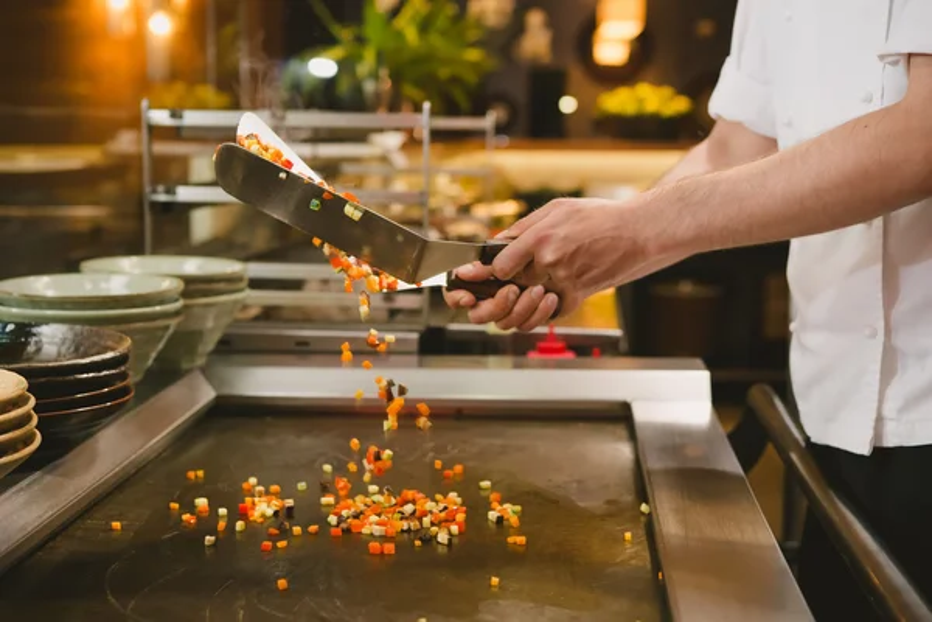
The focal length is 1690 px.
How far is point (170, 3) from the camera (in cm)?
258.7
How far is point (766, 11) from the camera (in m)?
1.846
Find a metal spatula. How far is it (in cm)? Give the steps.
Location: (345, 216)
Opposite edges: (215, 154), (522, 288)
Size in pixels = sqrt((522 - 215)^2 + (288 - 154)^2) = 335 px
Physical size: about 30.6 cm
Distance = focal length * physical size / size in pixels = 1690 * 30.6 / 335 = 154.4 cm
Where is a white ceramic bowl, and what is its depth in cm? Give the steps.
Location: (170, 266)
Opposite edges: (81, 263), (244, 269)
Size in pixels = sqrt((244 - 81)^2 + (269 - 263)^2) = 163 px
Physical size: about 19.8 cm
Distance = focal length * physical size / size in pixels = 1690 * 19.8 / 163 = 205.3 cm
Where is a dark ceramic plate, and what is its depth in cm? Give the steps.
Location: (76, 384)
Opposite edges: (30, 391), (128, 375)
Size in pixels = sqrt((128 - 30)^2 + (391 - 375)^2) = 99 px
Physical size: about 9.3 cm
Distance = focal length * physical size / size in pixels = 1690 * 9.3 / 99 = 158.8 cm
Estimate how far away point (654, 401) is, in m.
1.916
